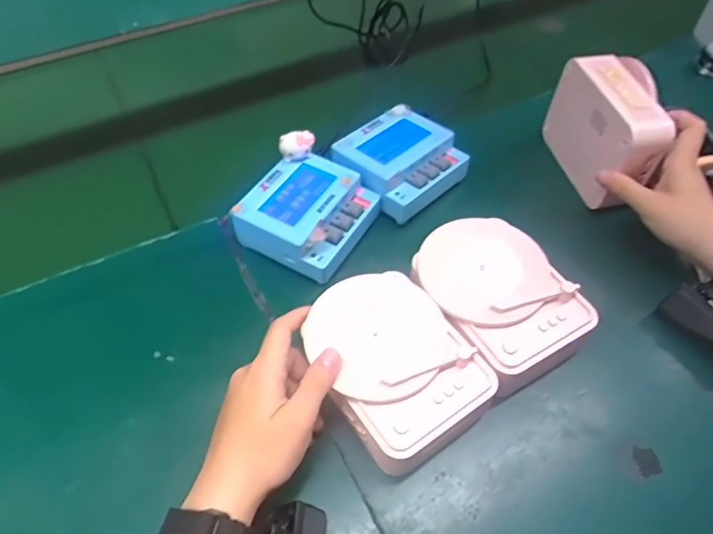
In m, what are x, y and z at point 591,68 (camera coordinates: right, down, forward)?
(0.221, -0.187, 0.481)

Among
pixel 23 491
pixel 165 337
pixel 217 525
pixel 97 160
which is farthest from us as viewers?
pixel 97 160

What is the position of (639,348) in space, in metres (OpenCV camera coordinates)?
(0.234, 0.068, 0.423)

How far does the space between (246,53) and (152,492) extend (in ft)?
2.340

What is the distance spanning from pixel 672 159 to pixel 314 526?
1.344ft

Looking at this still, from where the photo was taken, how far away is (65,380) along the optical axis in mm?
399

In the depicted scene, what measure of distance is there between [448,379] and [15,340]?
34.7 cm

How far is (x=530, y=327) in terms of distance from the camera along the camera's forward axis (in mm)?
379

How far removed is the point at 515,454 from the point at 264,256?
26.5 centimetres

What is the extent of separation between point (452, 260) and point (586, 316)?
0.118 metres

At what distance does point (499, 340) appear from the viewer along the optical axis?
0.371m

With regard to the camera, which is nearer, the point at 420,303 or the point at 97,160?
the point at 420,303

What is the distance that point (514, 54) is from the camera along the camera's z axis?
645 mm

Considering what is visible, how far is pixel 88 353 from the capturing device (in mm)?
413

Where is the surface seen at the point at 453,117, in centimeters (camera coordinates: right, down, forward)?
(13.5, -20.8, 70.8)

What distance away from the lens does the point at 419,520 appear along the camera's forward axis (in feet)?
1.121

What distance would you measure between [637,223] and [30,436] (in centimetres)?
51.6

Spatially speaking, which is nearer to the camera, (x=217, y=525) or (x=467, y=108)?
(x=217, y=525)

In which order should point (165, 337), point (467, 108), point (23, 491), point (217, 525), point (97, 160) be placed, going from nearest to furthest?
point (217, 525) < point (23, 491) < point (165, 337) < point (97, 160) < point (467, 108)

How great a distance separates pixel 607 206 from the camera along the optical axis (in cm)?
48.4

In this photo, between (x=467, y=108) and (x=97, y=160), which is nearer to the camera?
(x=97, y=160)

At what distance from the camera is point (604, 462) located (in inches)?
14.29

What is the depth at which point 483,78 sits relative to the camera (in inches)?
26.75
